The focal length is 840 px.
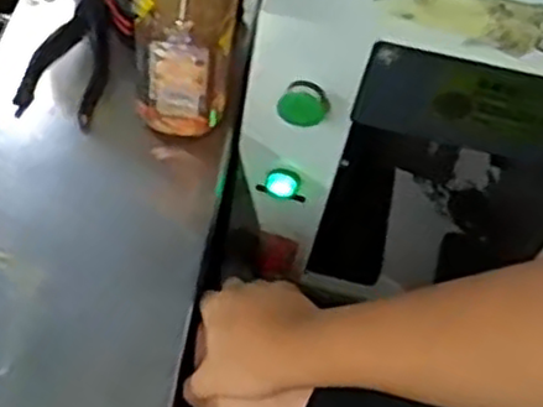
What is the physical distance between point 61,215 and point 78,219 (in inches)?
0.60

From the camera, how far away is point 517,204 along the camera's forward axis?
3.433 feet

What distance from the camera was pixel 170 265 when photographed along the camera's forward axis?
27.31 inches

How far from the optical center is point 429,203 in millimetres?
1103

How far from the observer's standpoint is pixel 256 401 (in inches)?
24.78

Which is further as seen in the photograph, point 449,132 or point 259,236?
point 259,236

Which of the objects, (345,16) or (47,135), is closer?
(345,16)

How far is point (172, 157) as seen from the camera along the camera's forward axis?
757 mm

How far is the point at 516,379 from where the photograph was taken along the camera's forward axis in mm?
521

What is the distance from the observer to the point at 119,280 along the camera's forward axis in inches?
27.12

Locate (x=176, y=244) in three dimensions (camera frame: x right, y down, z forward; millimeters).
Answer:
(-81, 34, 707)

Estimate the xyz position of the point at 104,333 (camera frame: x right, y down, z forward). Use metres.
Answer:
(-0.133, 0.104, 0.665)

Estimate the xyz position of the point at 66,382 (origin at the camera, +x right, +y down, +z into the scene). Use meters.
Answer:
(-0.160, 0.140, 0.647)

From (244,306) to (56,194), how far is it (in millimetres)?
206

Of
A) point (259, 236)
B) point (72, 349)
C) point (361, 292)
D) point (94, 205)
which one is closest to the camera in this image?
point (72, 349)

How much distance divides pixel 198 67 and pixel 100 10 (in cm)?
21.0

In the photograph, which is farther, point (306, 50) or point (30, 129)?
point (30, 129)

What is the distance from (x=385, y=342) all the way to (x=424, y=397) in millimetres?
42

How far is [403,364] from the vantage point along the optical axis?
56.4cm

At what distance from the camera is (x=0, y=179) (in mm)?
715

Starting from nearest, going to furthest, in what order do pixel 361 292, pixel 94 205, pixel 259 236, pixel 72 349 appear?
1. pixel 72 349
2. pixel 94 205
3. pixel 259 236
4. pixel 361 292

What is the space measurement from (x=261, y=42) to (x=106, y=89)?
21.5 centimetres

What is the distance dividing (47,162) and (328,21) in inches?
11.06
